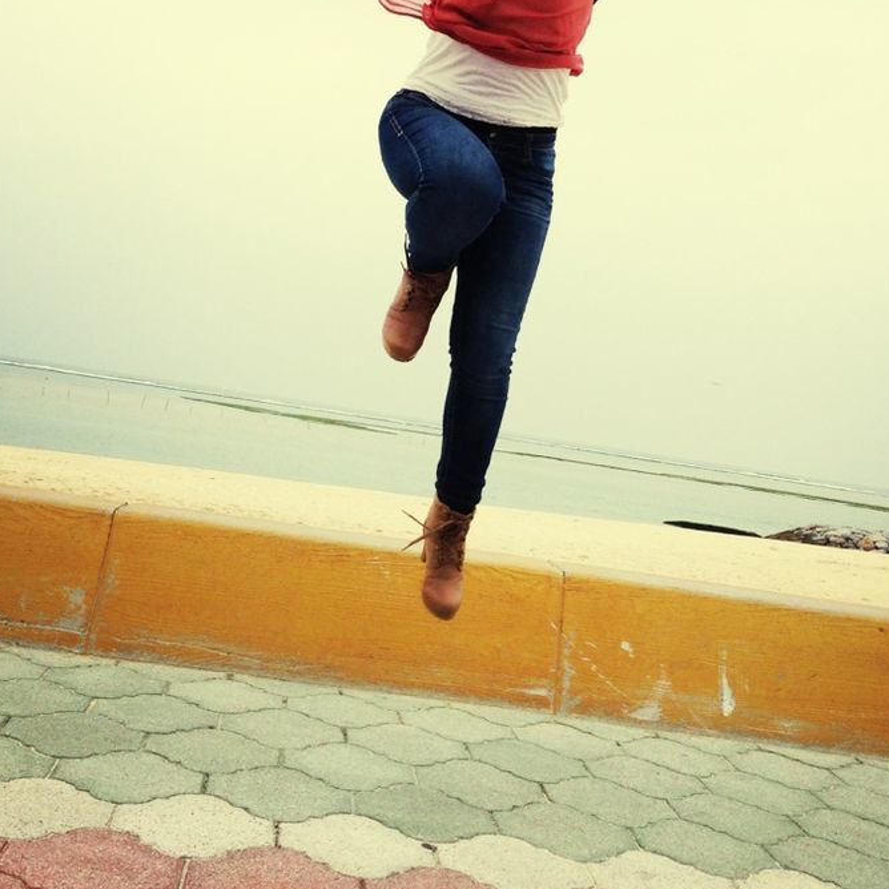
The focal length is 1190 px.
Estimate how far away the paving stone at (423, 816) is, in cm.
281.4
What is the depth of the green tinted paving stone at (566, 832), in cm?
286.0
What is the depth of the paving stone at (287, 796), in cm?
278.5
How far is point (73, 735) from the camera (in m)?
2.96
